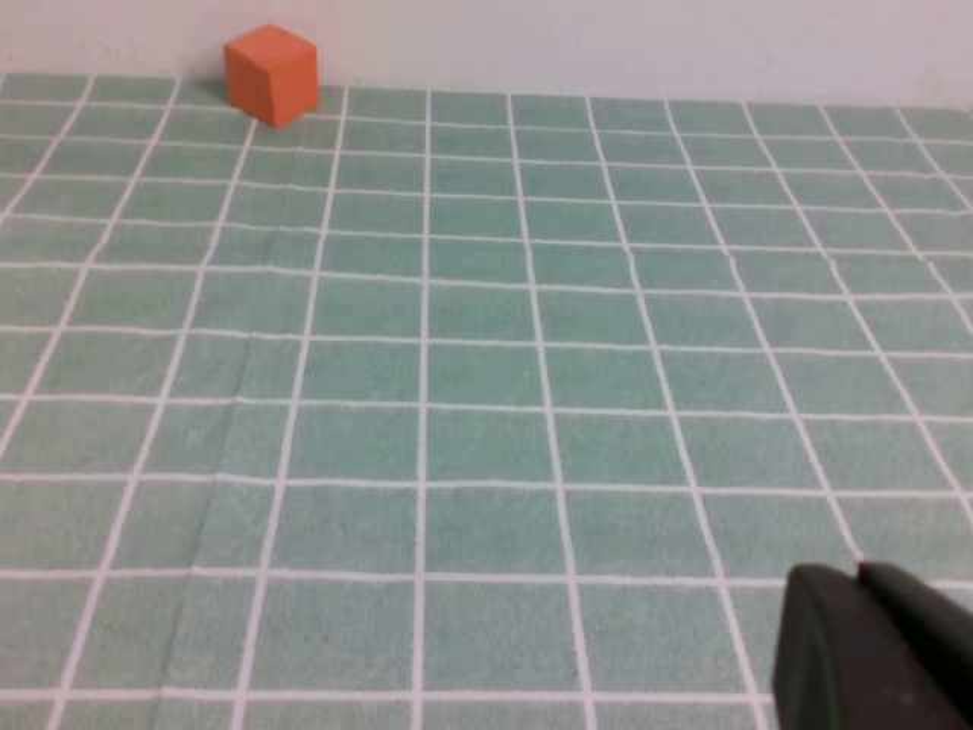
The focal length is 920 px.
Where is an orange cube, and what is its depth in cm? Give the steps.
Location: (271, 64)
Edge pixels: (228, 81), (316, 71)
Apparent size = sqrt((316 - 228)**2 + (81 - 71)**2) = 89 px
Actual size ~ 4.8 cm
Depth = focal length * actual size / apparent size = 920 * 4.8 / 89 = 49.6 cm
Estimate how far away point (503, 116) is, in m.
0.550
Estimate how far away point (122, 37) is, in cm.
52.8
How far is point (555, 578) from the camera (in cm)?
29.7
